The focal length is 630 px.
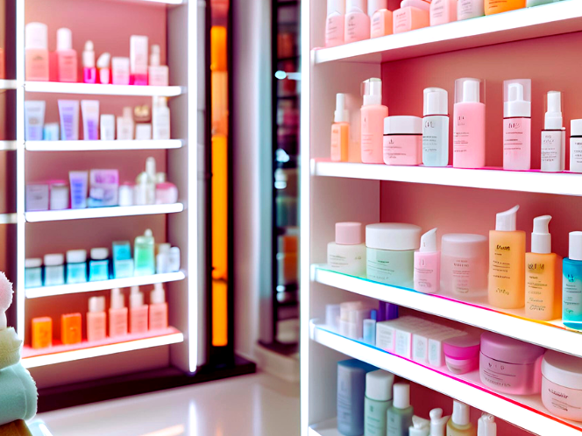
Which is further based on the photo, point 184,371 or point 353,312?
point 184,371

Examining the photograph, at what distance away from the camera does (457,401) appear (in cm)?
144

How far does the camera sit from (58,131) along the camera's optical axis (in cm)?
226

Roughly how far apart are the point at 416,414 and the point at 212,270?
1105 millimetres

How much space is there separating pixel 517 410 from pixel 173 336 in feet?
5.18

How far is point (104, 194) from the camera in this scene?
2.36m

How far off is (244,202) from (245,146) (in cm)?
25

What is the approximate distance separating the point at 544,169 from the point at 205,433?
144 centimetres

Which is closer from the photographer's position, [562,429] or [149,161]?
[562,429]

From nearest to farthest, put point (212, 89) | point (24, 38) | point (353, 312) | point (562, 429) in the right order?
point (562, 429) < point (353, 312) < point (24, 38) < point (212, 89)

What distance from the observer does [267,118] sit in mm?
2678

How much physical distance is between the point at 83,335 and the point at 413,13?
174 cm

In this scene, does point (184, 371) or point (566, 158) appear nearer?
point (566, 158)

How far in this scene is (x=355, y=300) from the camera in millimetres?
1860

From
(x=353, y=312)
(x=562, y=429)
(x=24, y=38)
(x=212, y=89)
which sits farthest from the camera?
(x=212, y=89)

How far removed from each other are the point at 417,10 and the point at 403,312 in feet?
2.84

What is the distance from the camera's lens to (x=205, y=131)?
2.54m

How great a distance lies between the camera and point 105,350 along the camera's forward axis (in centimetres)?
238

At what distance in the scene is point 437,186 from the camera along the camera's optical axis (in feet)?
5.64

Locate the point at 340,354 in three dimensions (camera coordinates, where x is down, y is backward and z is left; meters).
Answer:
(0.40, -1.87, -0.15)

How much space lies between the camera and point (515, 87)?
1.22 m

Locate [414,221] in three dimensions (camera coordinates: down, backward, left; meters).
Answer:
(0.01, -1.80, -0.35)

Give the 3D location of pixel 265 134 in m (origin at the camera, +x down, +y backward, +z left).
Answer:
(-0.36, -2.70, 0.11)
